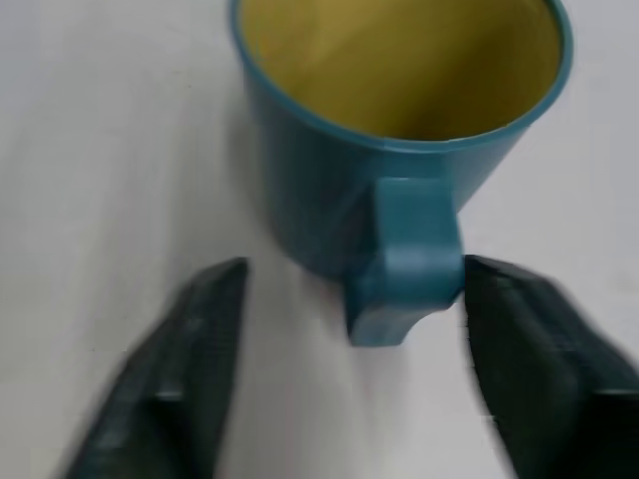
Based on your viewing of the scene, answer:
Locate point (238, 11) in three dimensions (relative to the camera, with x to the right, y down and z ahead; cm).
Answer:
(-1.8, -5.1, 8.8)

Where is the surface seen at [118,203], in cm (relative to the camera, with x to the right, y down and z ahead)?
(-7.7, -1.4, 15.0)

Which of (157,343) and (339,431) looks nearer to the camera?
(157,343)

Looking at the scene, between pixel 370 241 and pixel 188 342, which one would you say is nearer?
pixel 188 342

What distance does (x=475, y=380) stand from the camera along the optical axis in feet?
0.281

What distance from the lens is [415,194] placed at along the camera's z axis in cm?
8.6

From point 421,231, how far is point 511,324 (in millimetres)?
25

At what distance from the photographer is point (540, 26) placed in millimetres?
100

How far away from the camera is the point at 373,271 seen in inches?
3.47

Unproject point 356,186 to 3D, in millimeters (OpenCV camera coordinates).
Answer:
(9, -12, 91)

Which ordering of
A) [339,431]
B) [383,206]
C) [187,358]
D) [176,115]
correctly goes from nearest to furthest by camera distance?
[187,358]
[383,206]
[339,431]
[176,115]

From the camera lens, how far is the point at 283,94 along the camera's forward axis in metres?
0.081

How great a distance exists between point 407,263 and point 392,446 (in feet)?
0.224

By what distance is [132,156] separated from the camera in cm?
16.0

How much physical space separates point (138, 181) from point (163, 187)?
10 mm

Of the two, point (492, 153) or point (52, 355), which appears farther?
point (52, 355)

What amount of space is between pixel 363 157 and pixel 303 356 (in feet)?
0.238

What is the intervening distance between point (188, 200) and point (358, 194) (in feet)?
0.279

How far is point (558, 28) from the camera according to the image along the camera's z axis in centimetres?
9.6

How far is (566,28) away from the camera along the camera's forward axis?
96 millimetres

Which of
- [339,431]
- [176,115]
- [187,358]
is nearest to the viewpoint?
[187,358]

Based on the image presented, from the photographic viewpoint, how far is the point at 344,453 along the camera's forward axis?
11.7cm
